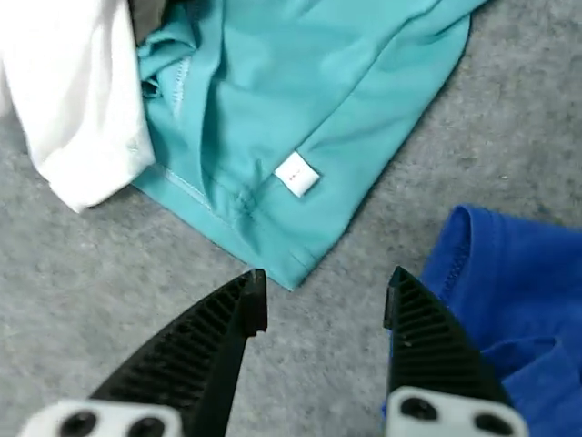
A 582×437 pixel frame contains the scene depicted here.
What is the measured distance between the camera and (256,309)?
0.399ft

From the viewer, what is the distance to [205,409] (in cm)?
8.3

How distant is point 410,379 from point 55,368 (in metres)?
0.208

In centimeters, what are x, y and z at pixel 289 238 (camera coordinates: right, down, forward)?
(0.4, 1.3, 20.1)

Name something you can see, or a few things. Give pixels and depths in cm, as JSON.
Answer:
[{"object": "white shirt", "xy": [74, 101], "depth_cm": 21.2}]

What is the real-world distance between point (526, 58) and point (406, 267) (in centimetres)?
10.7

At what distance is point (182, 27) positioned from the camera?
207 mm

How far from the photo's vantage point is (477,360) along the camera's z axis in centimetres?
9.0

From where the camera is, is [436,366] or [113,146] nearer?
[436,366]

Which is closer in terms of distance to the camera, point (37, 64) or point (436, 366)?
point (436, 366)

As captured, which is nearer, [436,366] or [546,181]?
[436,366]

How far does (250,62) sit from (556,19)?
5.49 inches

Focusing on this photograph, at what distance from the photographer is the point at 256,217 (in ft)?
0.669

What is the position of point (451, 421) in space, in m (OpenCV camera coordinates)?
(0.030, 0.036, 0.072)

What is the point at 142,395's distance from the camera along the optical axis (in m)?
0.081

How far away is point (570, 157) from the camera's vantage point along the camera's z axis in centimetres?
18.2

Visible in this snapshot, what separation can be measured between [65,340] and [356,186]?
17.3cm

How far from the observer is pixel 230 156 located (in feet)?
0.674
